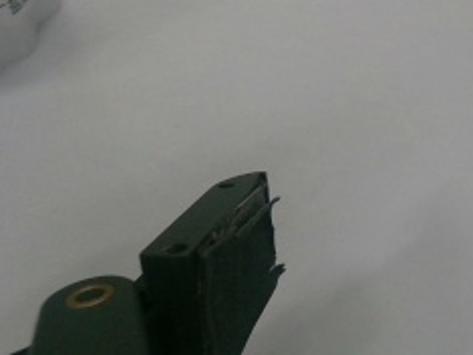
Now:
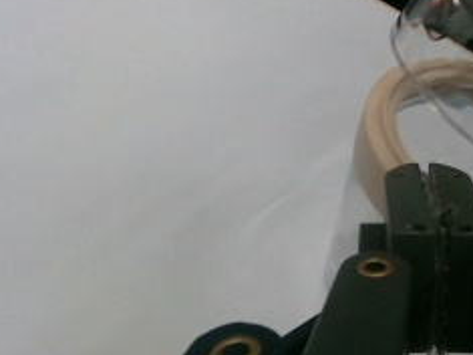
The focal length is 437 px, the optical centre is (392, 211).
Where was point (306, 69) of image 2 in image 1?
out of view
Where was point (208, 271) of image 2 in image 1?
out of view
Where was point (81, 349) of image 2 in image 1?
out of view
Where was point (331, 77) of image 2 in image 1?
out of view
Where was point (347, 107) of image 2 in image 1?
out of view
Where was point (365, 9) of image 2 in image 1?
out of view
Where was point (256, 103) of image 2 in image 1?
out of view
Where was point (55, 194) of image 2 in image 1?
out of view
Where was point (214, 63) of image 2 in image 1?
out of view
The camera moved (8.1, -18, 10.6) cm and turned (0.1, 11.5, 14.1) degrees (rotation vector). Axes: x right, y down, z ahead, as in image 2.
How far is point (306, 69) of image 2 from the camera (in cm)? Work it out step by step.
Match in image 1: out of view, so can't triangulate
Estimated depth ≈ 28.0 cm
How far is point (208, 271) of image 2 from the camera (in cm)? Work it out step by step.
Match in image 1: out of view, so can't triangulate
Estimated depth ≈ 18.4 cm
